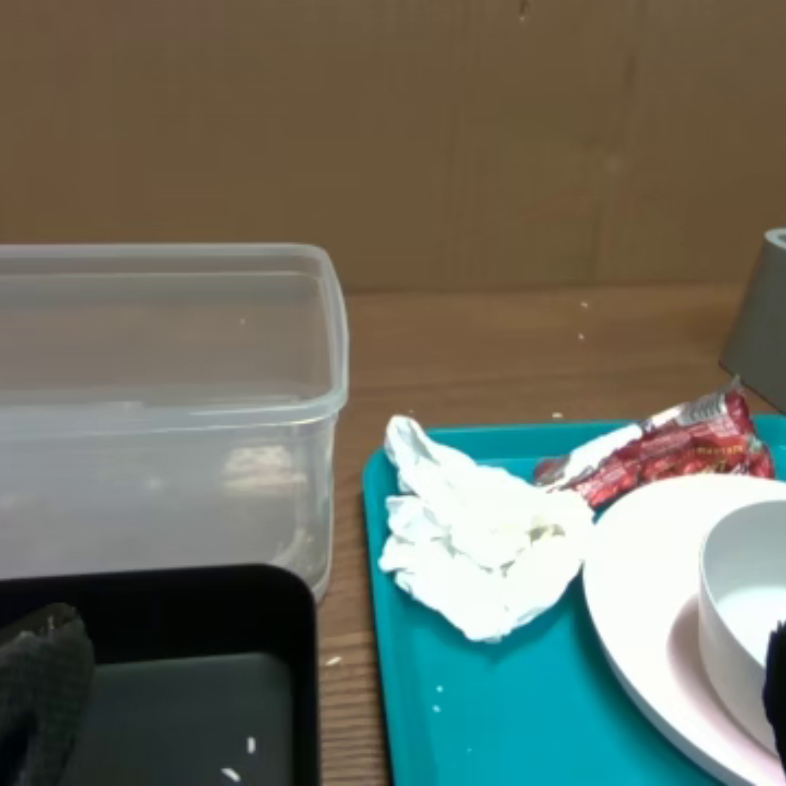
Prompt: Would it be wrong to say the part of the black tray near (x=204, y=636) is in the right half of the picture?
A) no
B) yes
Response: B

Prompt: From the camera's own point of view, is the black tray near (x=204, y=636) toward its right or left?
A) right
B) left
Response: B

